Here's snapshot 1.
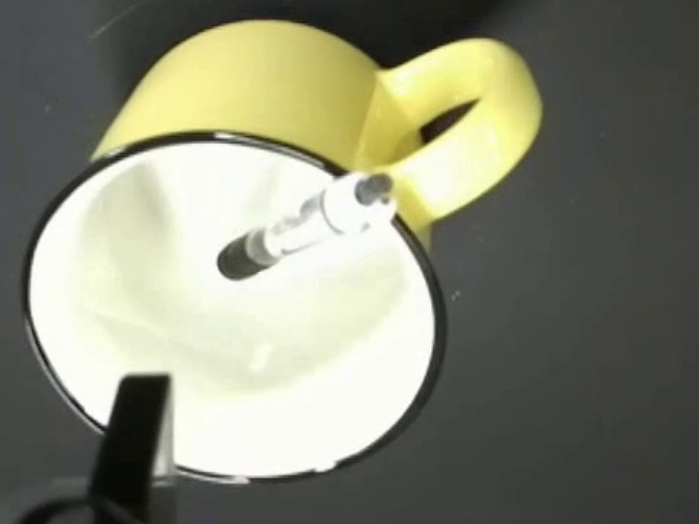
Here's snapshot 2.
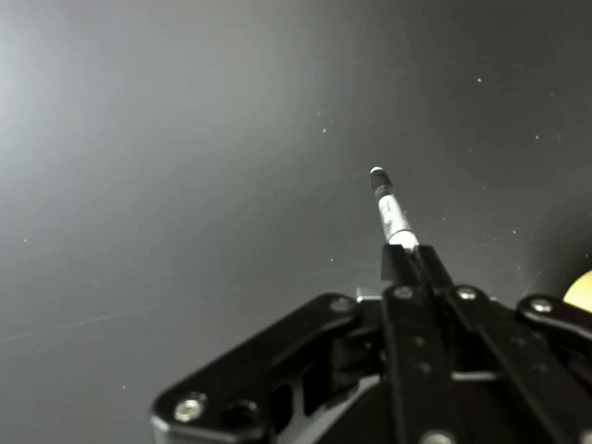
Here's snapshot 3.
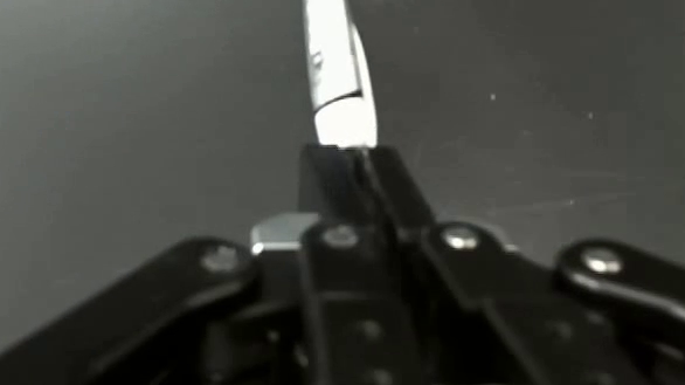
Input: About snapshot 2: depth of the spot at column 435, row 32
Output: 33 centimeters
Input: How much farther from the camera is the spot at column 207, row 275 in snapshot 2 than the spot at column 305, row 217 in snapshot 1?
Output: 11 centimeters
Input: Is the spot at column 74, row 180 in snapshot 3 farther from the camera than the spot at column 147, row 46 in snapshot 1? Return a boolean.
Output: false
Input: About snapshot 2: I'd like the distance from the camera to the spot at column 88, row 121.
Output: 35 centimeters
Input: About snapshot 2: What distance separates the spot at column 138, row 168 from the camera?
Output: 35 centimeters
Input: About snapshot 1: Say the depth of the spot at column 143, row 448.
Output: 13 centimeters
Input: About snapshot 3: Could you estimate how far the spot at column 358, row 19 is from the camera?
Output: 26 centimeters
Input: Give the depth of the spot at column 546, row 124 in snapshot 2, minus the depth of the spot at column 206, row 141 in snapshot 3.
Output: 7 centimeters
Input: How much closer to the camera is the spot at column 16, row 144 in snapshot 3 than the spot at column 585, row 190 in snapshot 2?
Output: 8 centimeters
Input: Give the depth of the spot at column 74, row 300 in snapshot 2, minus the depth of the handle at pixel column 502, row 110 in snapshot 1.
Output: 10 centimeters
